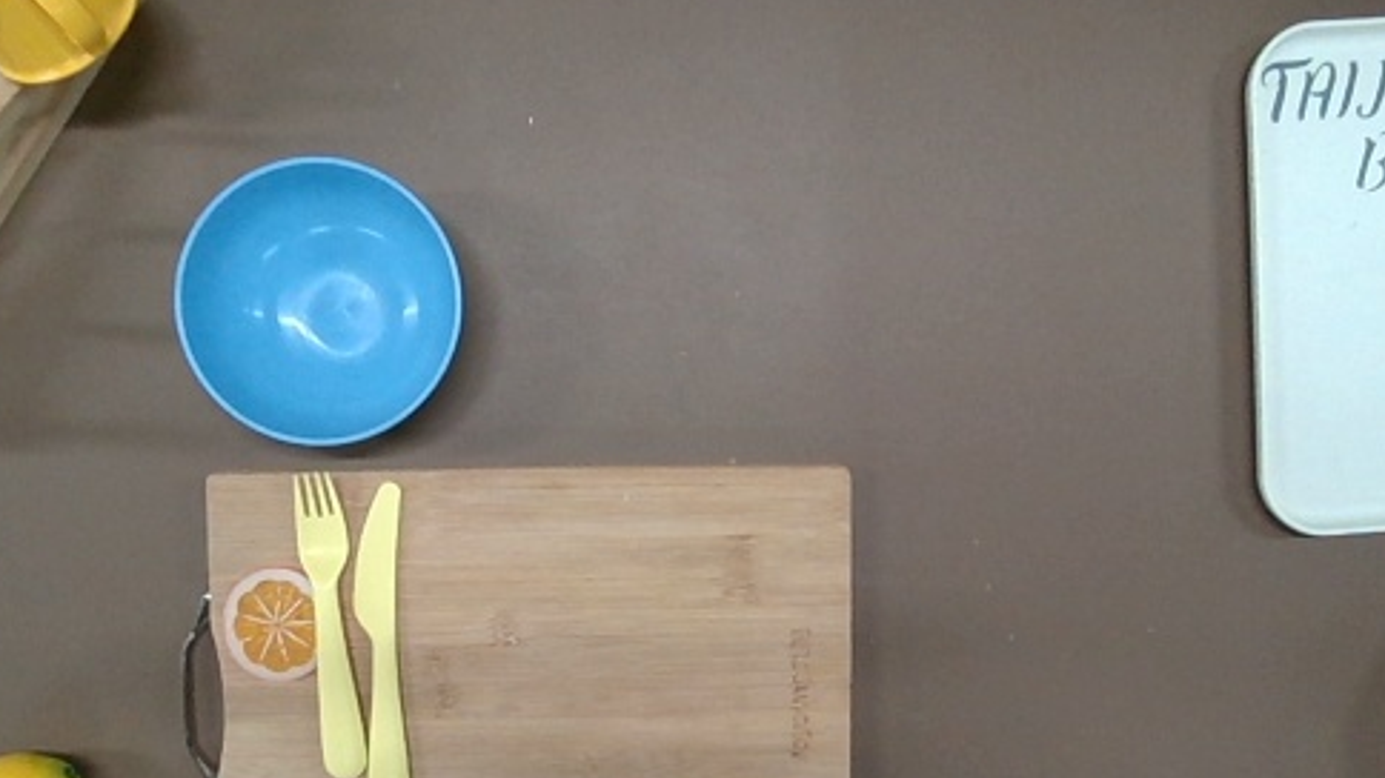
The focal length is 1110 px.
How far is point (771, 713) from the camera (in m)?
0.57
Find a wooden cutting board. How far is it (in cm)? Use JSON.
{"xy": [628, 636], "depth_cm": 57.1}
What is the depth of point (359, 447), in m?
0.58
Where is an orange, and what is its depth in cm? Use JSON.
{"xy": [273, 602], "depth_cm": 56.5}
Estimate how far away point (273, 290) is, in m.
0.55
